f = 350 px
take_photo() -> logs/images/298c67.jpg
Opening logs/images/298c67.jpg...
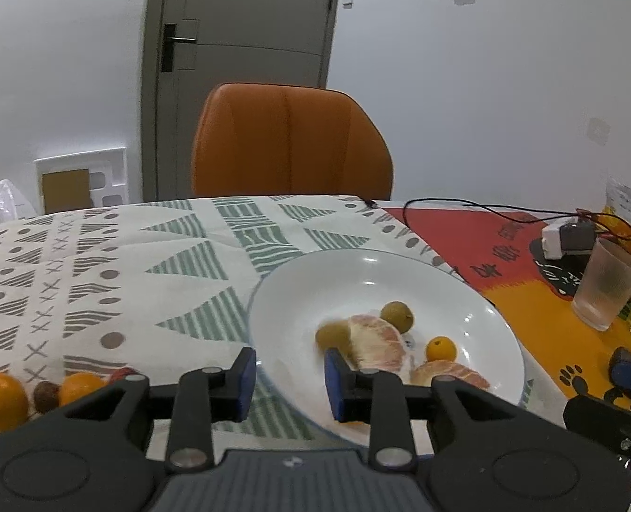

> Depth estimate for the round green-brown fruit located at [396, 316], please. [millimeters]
269mm.
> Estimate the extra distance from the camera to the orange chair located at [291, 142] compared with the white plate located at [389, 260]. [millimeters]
451mm.
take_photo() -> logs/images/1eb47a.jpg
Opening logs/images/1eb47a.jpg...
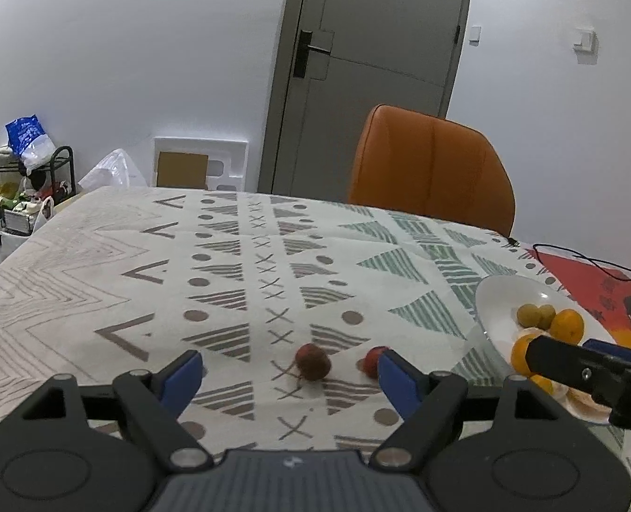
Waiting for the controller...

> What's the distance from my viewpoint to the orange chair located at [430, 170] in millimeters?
816mm.
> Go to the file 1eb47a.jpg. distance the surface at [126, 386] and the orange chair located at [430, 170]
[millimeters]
846mm.
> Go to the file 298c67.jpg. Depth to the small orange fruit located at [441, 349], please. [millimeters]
242mm.
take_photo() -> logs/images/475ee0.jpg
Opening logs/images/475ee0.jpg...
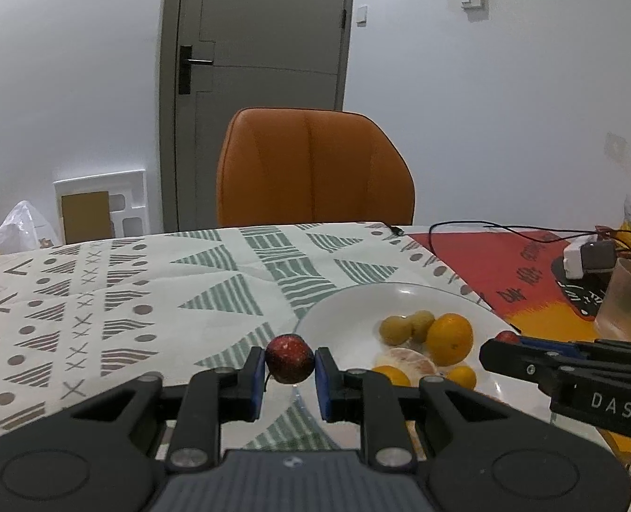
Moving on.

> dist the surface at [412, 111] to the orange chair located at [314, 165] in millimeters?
673mm.
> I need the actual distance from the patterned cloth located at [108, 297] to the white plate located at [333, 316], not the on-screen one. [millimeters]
228mm.
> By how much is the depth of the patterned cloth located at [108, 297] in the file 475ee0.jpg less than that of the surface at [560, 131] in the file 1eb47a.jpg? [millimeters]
619mm.
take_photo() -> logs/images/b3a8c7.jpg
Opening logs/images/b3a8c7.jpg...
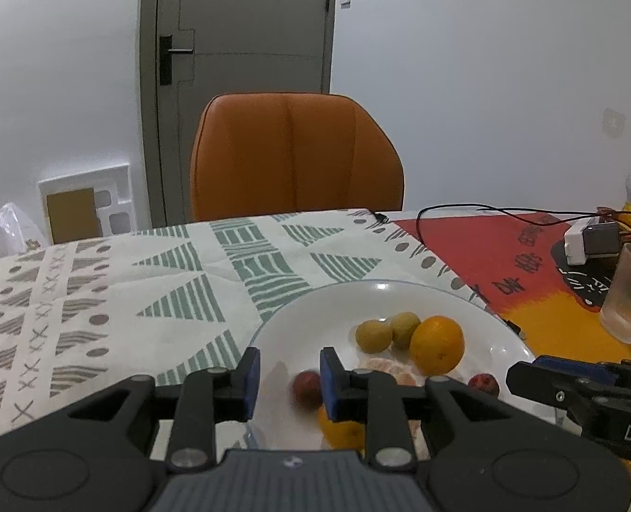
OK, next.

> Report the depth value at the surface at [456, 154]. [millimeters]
992mm.
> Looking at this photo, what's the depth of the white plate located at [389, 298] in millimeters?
281mm.
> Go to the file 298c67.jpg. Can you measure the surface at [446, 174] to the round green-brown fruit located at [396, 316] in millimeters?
920mm.
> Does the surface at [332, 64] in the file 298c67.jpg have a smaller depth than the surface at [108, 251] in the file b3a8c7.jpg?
No.
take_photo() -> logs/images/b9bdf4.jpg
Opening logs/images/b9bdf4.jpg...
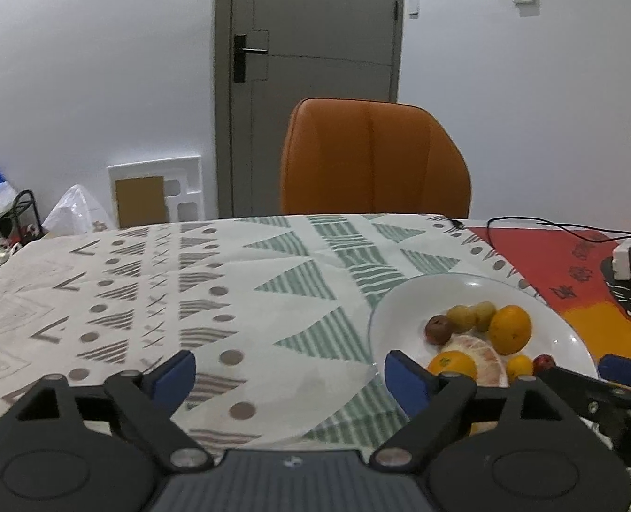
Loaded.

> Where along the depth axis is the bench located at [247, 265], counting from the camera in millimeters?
385mm.
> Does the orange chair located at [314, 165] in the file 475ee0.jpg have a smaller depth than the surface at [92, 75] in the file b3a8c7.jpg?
Yes.
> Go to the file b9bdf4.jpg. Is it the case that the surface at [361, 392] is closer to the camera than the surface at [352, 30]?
Yes.
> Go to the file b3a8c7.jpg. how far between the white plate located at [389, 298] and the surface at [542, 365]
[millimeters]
141mm.
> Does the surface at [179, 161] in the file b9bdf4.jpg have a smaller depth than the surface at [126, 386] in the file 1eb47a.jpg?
No.
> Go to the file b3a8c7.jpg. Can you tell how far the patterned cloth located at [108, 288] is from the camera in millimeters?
303mm.
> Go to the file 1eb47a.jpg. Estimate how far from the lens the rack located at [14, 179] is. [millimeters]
1327mm.
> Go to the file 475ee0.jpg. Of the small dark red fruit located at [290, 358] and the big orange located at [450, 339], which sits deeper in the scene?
The big orange.
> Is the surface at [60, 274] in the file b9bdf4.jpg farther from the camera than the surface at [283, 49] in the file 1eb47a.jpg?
No.
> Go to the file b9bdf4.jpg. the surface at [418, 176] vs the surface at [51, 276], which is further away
The surface at [418, 176].
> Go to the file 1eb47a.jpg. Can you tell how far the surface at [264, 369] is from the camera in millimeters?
231mm.
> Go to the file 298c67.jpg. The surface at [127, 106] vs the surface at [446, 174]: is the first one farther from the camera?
Yes.
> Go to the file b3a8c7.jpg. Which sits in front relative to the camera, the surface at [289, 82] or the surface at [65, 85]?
The surface at [65, 85].
